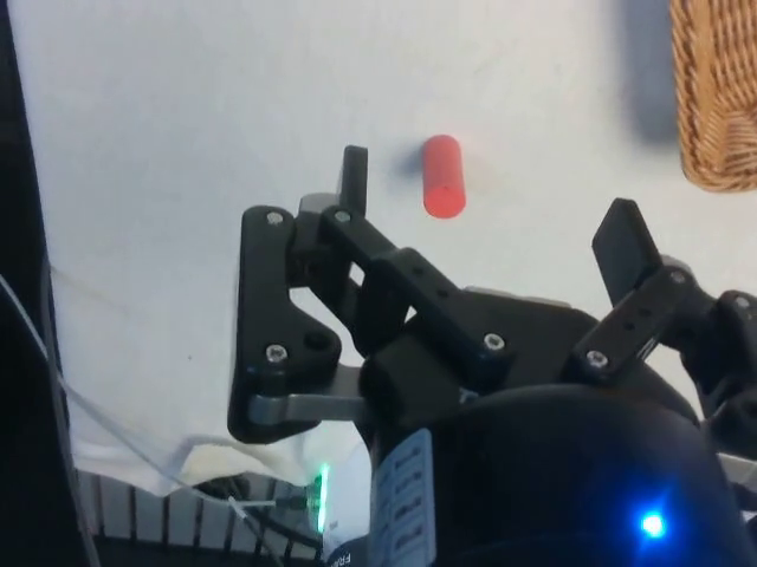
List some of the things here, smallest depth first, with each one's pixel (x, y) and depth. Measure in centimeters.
- brown wicker basket: [715, 41]; 45.3 cm
- red cylinder: [444, 184]; 47.5 cm

